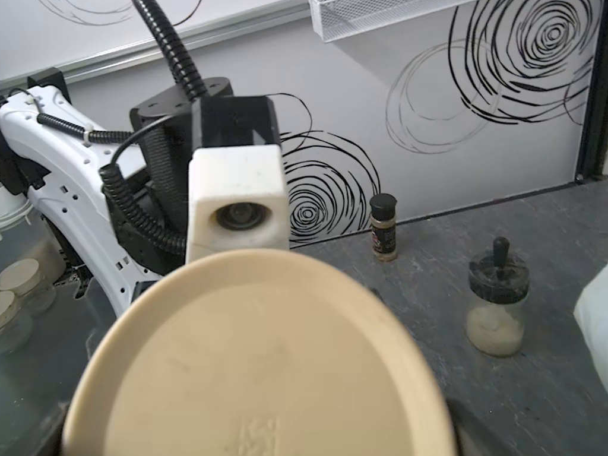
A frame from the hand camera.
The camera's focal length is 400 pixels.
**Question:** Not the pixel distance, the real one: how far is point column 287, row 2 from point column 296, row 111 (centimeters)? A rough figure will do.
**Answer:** Approximately 17 cm.

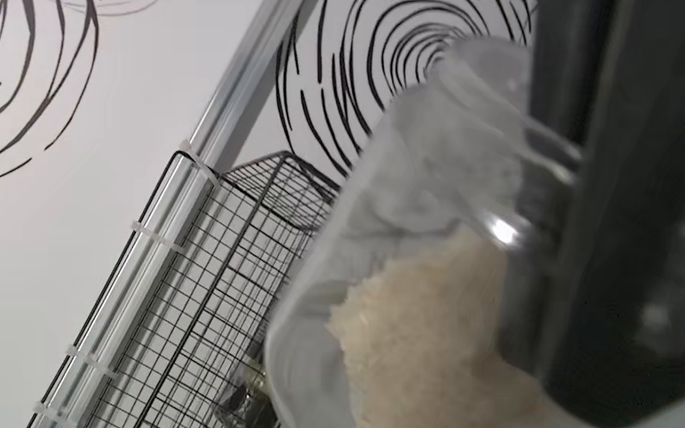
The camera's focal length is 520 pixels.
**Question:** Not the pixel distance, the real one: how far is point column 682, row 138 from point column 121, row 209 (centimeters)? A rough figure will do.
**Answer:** Approximately 41 cm.

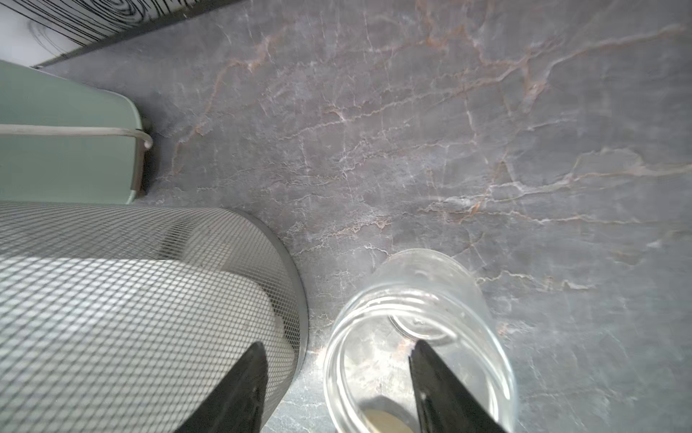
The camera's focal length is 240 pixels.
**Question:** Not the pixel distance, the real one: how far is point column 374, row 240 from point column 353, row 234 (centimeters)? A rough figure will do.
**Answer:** Approximately 2 cm.

